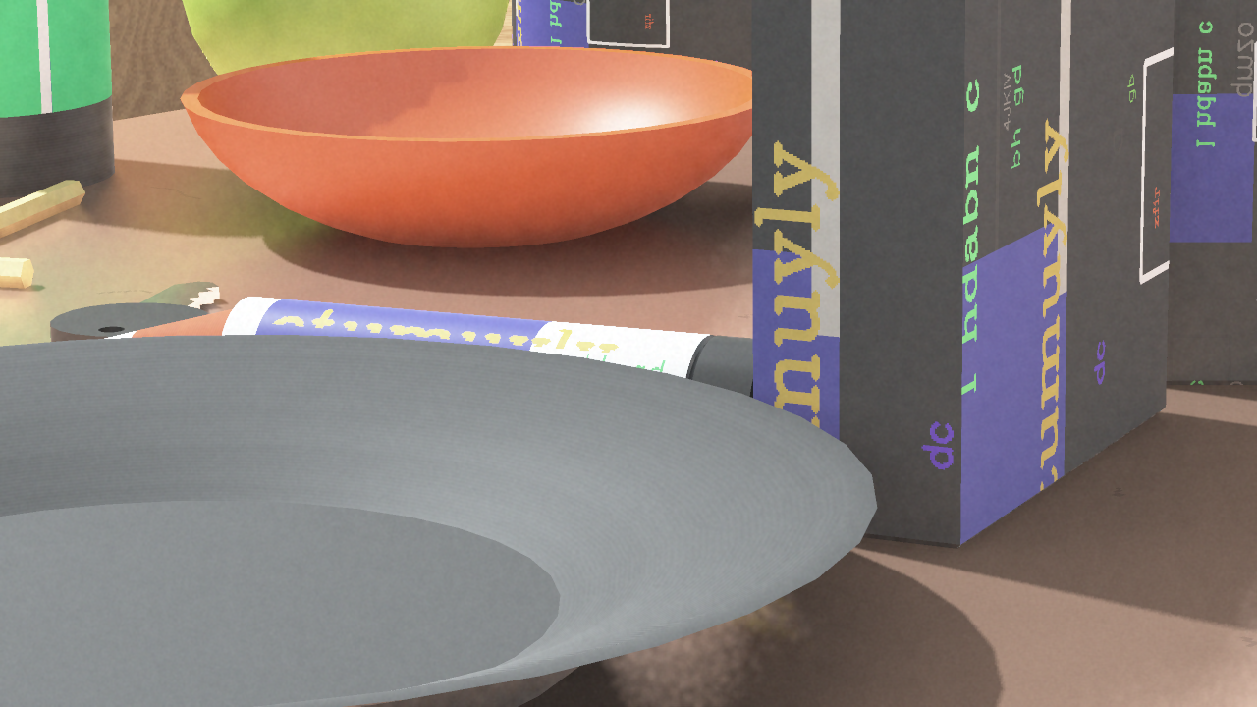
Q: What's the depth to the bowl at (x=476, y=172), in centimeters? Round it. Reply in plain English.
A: The camera is 64 centimeters from the bowl at (x=476, y=172).
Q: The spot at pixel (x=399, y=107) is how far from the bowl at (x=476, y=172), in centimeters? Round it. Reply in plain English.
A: 9 centimeters
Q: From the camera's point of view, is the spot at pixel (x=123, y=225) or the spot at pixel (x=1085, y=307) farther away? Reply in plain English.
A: the spot at pixel (x=123, y=225)
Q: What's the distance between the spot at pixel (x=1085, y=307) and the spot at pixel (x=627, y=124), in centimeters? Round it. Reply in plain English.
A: About 22 centimeters.
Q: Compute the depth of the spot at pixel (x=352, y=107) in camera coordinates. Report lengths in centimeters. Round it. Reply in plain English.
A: Roughly 72 centimeters.
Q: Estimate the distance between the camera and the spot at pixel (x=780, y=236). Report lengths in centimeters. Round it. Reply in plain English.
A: 48 centimeters, roughly.
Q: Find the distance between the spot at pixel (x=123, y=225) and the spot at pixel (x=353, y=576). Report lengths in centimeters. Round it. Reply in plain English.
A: I get 24 centimeters.
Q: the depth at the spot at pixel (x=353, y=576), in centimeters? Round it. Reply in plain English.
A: Approximately 46 centimeters.
